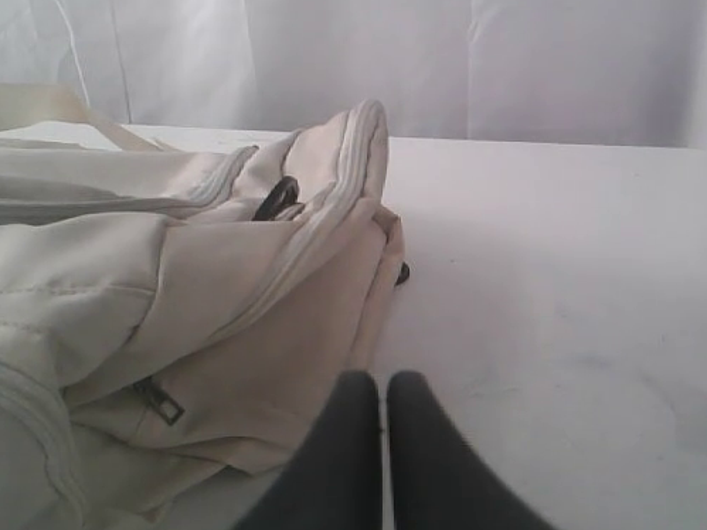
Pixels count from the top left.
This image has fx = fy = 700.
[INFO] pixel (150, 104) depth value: 84 cm.
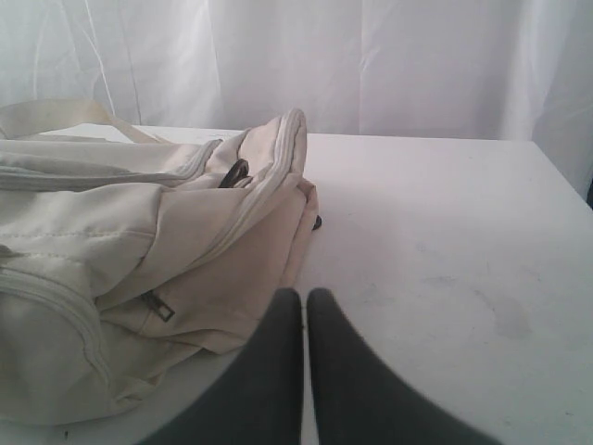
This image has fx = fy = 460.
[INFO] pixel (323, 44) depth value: 73 cm.
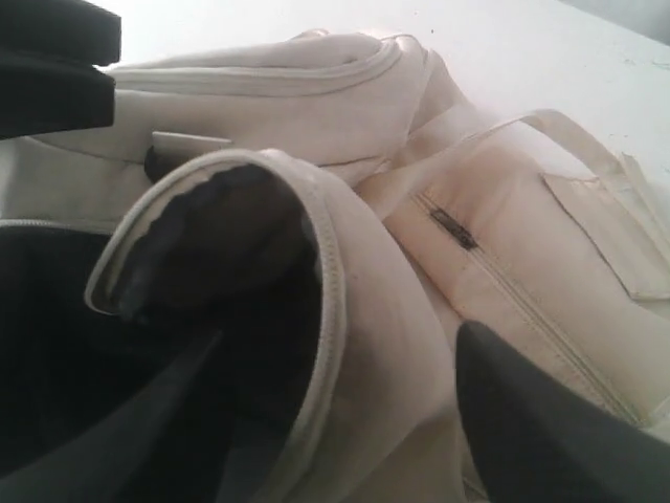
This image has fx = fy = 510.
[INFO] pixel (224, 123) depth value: 27 cm.
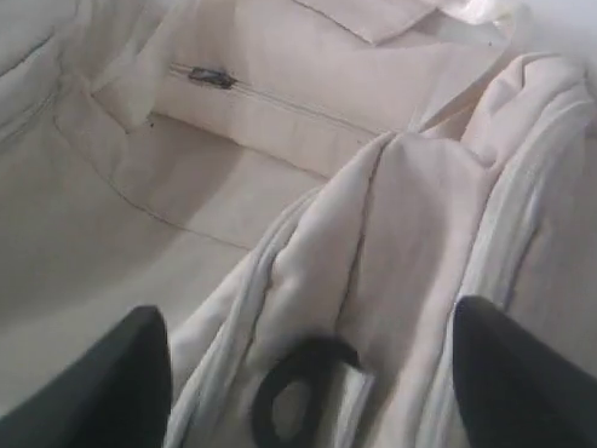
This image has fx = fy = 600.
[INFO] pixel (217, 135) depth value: 39 cm.
